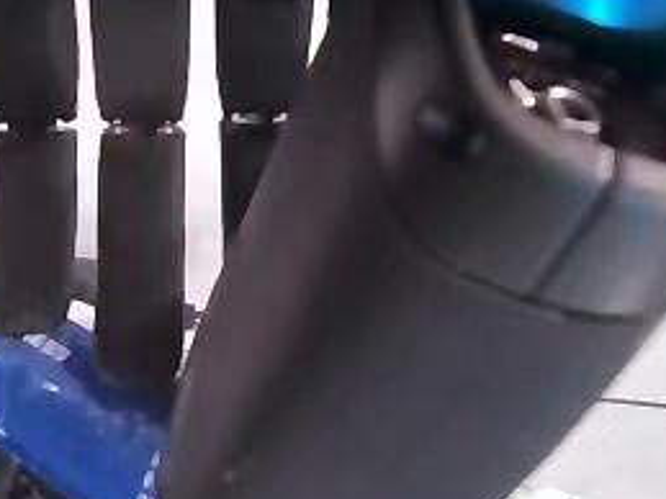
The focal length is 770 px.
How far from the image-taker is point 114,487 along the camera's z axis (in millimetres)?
120

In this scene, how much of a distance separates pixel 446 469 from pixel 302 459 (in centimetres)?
1.2

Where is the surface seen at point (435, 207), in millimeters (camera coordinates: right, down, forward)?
(7, -3, 55)

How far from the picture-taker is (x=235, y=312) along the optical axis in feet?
0.233

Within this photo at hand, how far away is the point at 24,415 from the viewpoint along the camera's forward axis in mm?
133

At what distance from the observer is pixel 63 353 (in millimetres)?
137

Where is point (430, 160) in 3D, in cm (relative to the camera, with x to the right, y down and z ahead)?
(0.7, -0.6, 5.4)

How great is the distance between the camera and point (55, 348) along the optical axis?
13.8 cm

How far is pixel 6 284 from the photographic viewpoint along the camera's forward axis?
126 millimetres

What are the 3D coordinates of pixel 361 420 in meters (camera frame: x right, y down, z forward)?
(0.002, 0.014, 0.066)

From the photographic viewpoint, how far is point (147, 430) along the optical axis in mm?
122

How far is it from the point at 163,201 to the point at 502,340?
0.276 feet

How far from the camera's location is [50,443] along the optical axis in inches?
5.05

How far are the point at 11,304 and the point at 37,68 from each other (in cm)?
4.1

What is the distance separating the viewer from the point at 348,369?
2.50 inches

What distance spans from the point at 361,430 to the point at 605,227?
0.027m
